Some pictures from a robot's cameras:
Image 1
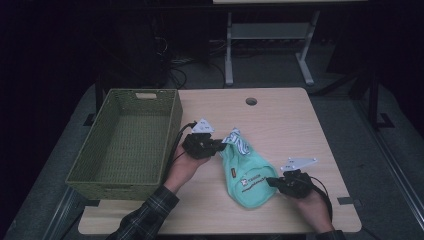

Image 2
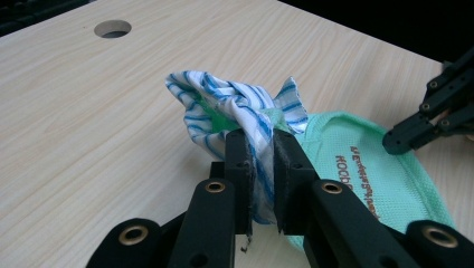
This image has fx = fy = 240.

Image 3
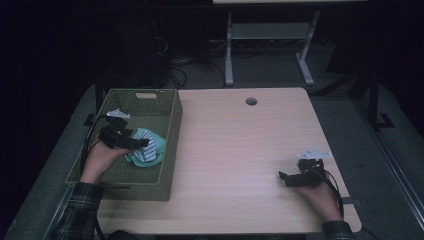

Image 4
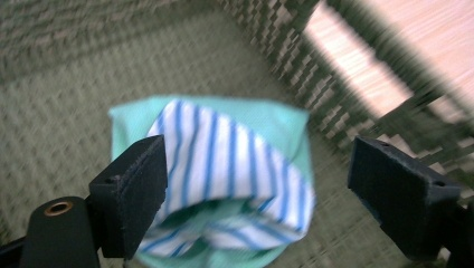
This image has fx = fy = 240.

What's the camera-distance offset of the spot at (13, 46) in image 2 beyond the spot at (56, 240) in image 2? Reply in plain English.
by 125 mm
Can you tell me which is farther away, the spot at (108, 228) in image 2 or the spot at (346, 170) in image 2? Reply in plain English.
The spot at (346, 170) in image 2, by depth.
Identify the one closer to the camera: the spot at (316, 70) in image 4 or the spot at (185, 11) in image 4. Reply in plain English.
The nearer one is the spot at (316, 70) in image 4.
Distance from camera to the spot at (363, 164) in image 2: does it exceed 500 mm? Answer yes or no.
No.
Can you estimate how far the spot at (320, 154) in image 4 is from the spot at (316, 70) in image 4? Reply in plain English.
Looks like 75 mm.
